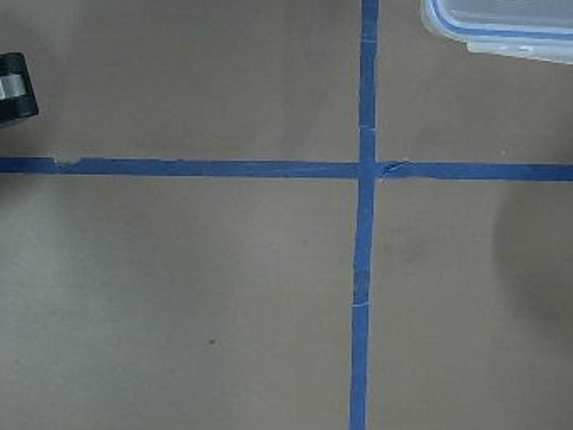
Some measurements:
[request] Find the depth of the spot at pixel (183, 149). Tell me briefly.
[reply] Close to 47.7 centimetres.
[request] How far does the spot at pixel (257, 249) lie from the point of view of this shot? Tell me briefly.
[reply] I'd say 48.6 centimetres.
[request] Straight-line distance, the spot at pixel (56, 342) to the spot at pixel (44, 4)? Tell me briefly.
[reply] About 20.6 centimetres apart.
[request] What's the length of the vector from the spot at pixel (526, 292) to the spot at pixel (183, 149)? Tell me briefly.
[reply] That's roughly 23.0 centimetres.
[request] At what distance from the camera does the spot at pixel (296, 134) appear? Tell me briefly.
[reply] 47.6 centimetres from the camera.
